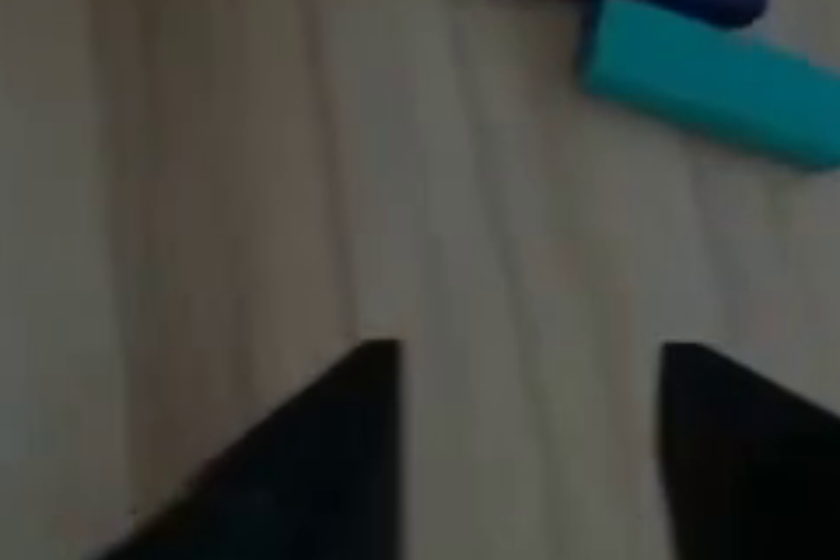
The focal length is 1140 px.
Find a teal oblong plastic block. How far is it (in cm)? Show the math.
Location: (722, 85)
Edge pixels: (707, 135), (740, 39)
Span in the image = √((740 − 707)² + (135 − 39)²) = 102 px
Real span ≈ 2.6 cm
Distance = focal length × real span / span in the image = 1140 × 2.6 / 102 = 29.1 cm
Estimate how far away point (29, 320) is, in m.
0.23
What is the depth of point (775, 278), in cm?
28.8
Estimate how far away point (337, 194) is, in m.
0.26
